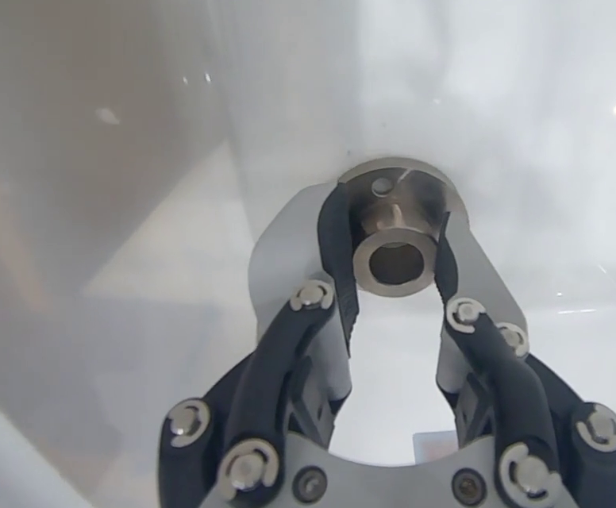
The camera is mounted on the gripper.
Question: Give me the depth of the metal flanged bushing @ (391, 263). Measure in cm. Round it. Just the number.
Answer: 13

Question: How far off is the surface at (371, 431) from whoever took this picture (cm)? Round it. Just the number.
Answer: 22

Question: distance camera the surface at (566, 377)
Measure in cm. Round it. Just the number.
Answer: 18

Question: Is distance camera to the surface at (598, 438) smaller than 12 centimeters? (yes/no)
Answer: yes

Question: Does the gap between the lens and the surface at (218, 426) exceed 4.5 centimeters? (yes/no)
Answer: yes

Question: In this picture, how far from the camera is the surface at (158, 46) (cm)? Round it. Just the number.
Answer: 11

